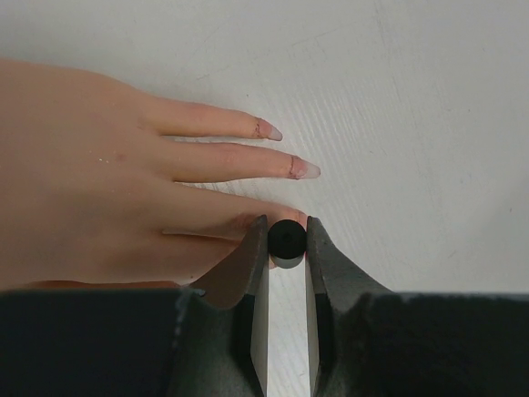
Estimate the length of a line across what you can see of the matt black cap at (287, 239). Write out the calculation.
Actual span ≈ 2.0 cm
Endpoints: (287, 219), (287, 268)
Span in the image = 268 - 219 = 49 px
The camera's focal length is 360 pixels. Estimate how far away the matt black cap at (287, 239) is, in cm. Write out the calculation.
Depth = focal length × actual span / span in the image = 360 × 2.0 / 49 = 14.7 cm
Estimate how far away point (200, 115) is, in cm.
13.8
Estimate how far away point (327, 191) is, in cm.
20.1
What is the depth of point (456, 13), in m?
0.256
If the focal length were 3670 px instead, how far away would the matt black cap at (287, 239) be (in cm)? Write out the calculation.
Depth = focal length × actual span / span in the image = 3670 × 2.0 / 49 = 149.8 cm
